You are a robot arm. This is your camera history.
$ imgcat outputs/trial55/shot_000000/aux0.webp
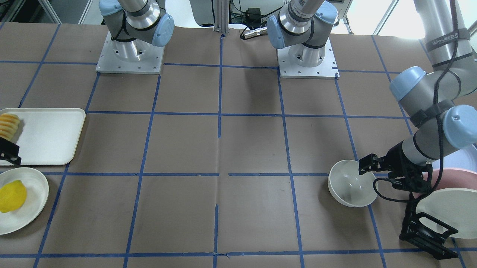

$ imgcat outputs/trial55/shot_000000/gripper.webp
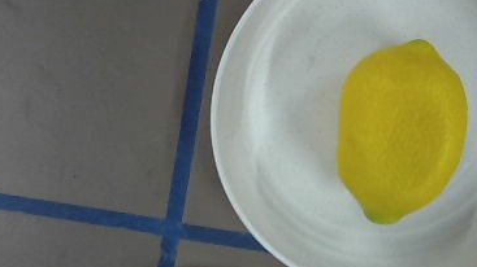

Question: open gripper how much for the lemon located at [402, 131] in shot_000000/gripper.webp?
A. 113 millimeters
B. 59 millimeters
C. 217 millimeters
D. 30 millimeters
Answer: B.

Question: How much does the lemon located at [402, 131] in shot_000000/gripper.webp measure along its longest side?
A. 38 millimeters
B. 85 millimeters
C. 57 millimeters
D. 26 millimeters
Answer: B.

